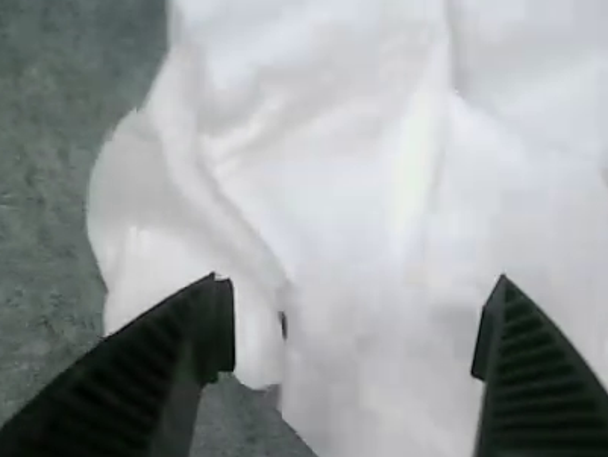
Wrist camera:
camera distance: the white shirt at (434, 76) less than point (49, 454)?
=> No
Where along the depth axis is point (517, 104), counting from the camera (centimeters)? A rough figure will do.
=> Depth: 21 centimeters.
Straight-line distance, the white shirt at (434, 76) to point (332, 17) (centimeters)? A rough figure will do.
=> 3 centimeters or so.
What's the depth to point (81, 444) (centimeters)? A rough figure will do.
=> Its depth is about 9 centimeters.
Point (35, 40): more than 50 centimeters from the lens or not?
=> No
